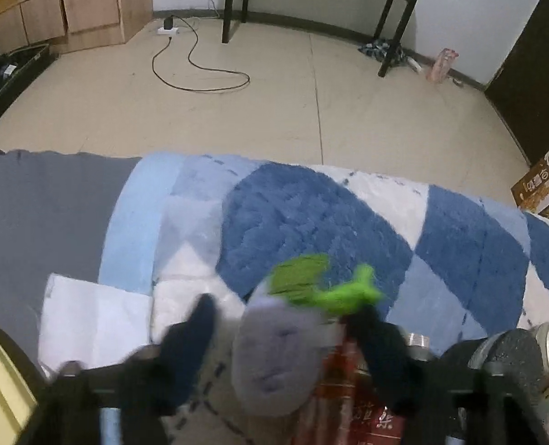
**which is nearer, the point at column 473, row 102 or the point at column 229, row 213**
point at column 229, row 213

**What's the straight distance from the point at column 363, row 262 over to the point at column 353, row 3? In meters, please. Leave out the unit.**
1.759

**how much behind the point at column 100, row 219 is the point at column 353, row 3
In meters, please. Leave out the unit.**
1.076

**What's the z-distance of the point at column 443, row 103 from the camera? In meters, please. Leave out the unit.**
1.252

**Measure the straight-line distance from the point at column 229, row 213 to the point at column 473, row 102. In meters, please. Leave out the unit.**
1.997

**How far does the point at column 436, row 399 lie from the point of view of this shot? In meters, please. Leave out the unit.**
0.054

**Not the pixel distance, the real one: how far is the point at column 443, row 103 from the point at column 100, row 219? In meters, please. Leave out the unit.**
1.662

